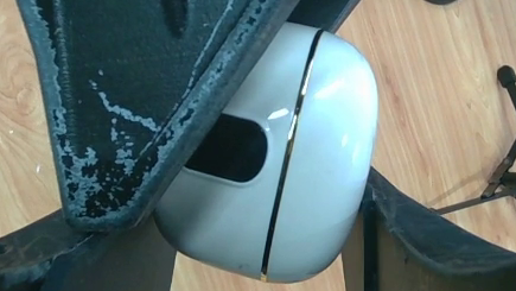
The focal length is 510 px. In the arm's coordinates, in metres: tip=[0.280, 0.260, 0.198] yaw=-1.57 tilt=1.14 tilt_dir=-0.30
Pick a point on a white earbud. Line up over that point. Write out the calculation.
White earbud: at (258, 206)
Spot straight below the gripper: (100, 173)
Gap right in the picture ~ -0.026 m, ignoring height (the point only appears right of the landing spot because of the viewpoint)
Gap up in the picture ~ -0.012 m
Picture right, in the arm's axes = (cos(yaw), sin(yaw)) = (cos(-1.57), sin(-1.57)) = (0.001, -1.000)
Picture up, in the arm's axes = (-sin(yaw), cos(yaw)) = (1.000, 0.001)
Move = gap right * picture right + gap up * picture up = -0.026 * (0.001, -1.000) + (-0.012) * (1.000, 0.001) = (-0.012, 0.026) m
Goal = tip + move = (0.280, 0.260) + (-0.012, 0.026) = (0.268, 0.286) m
Length of the move = sqrt((-0.012)**2 + 0.026**2) = 0.029 m
Already lined up (within 0.02 m)? 0.029 >= 0.02, so no
